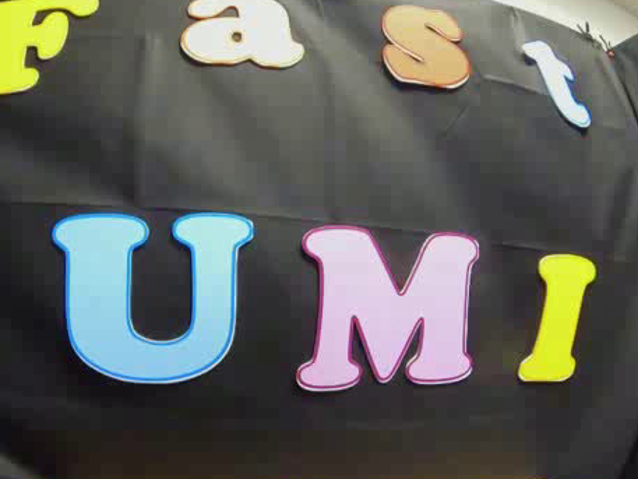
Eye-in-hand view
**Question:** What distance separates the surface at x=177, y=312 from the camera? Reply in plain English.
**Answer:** The estimated depth of the surface at x=177, y=312 from the camera is 66.7 centimeters.

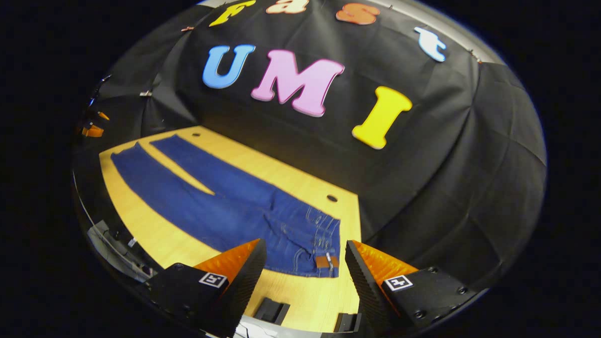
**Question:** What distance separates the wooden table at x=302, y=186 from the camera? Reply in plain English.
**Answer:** The estimated depth of the wooden table at x=302, y=186 from the camera is 67.9 centimeters.

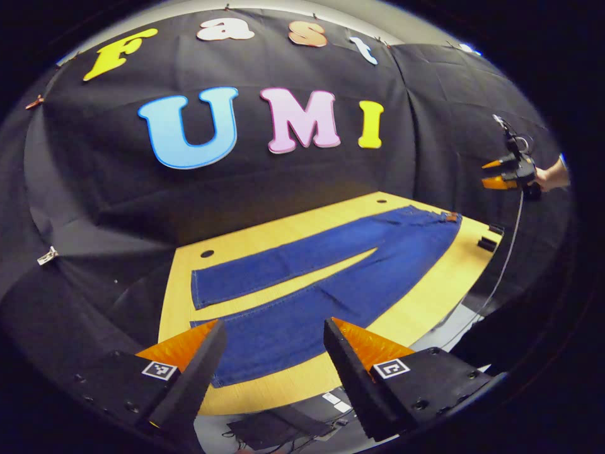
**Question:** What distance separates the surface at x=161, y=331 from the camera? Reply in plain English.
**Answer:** The estimated depth of the surface at x=161, y=331 from the camera is 30.8 centimeters.

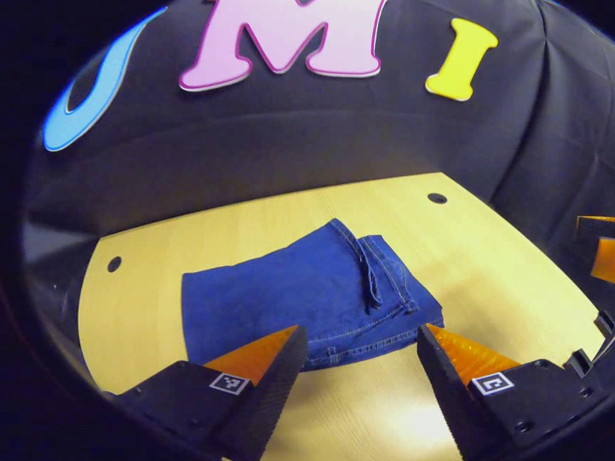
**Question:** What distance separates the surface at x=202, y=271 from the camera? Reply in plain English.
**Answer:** The estimated depth of the surface at x=202, y=271 from the camera is 39.4 centimeters.

